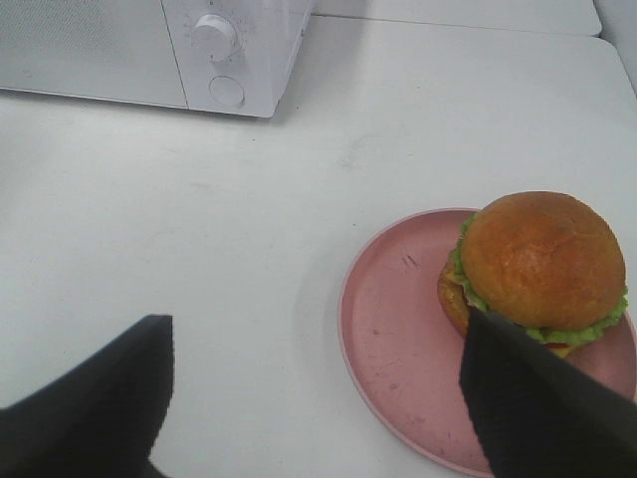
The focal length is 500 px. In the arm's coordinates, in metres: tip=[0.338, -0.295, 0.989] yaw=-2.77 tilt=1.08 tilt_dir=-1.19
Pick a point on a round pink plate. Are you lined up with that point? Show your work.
Round pink plate: at (387, 340)
Going straight down, the gripper lands: below the image
Offset right in the image ≈ 0.055 m
Offset up in the image ≈ 0.119 m
Image right, in the arm's axes = (cos(yaw), sin(yaw)) = (cos(-2.77), sin(-2.77)) = (-0.932, -0.363)
Image up, in the arm's axes = (-sin(yaw), cos(yaw)) = (0.363, -0.932)
Move = offset right × image right + offset up × image up = 0.055 × (-0.932, -0.363) + 0.119 × (0.363, -0.932) = (-0.008, -0.131) m
Target = tip + move = (0.338, -0.295) + (-0.008, -0.131) = (0.330, -0.426) m
Length of the move = √((-0.008)² + (-0.131)²) = 0.131 m
Lined up (within 0.02 m)? 0.131 ≥ 0.02, so no
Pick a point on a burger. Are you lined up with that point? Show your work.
Burger: at (543, 264)
Going straight down, the gripper lands: below the image
Offset right in the image ≈ 0.134 m
Offset up in the image ≈ 0.114 m
Image right, in the arm's axes = (cos(yaw), sin(yaw)) = (cos(-2.77), sin(-2.77)) = (-0.932, -0.363)
Image up, in the arm's axes = (-sin(yaw), cos(yaw)) = (0.363, -0.932)
Move = offset right × image right + offset up × image up = 0.134 × (-0.932, -0.363) + 0.114 × (0.363, -0.932) = (-0.084, -0.155) m
Target = tip + move = (0.338, -0.295) + (-0.084, -0.155) = (0.254, -0.450) m
Length of the move = √((-0.084)² + (-0.155)²) = 0.176 m
Lined up (within 0.02 m)? 0.176 ≥ 0.02, so no
